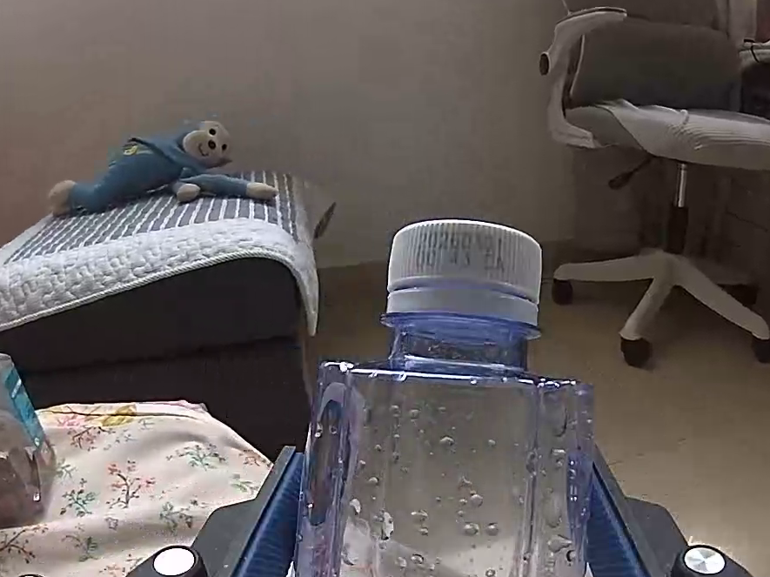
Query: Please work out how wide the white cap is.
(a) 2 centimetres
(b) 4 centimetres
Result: a
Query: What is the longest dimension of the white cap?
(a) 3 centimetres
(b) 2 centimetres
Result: a
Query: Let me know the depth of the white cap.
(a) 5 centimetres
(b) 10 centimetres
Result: b
